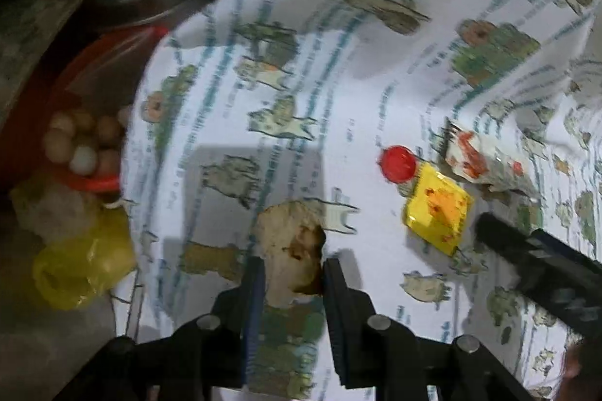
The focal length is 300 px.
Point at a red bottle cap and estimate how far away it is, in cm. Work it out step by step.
Position in the image: (399, 163)
Edges: (392, 146), (405, 181)
Size in the image = √((405 - 392)² + (181 - 146)²) = 37 px
Actual size ≈ 2.9 cm
Distance from the camera = focal length · actual size / size in the image = 300 · 2.9 / 37 = 23.5 cm
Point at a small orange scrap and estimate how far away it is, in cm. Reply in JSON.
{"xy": [437, 209], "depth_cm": 21.5}
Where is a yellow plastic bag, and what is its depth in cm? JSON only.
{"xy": [77, 268], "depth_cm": 27.2}
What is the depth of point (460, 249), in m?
0.212
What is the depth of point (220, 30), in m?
0.180
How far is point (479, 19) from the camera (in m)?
0.143
